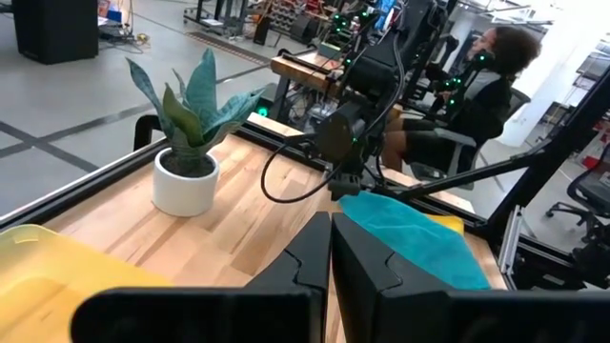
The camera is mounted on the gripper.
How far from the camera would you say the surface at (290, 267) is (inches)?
approximately 2.6 in
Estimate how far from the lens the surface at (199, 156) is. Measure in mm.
approximately 476 mm
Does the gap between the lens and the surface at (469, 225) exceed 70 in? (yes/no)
no
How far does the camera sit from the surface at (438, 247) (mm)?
approximately 559 mm
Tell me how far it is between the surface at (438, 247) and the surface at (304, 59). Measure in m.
approximately 1.650 m
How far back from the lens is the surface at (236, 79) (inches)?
approximately 148.2 in
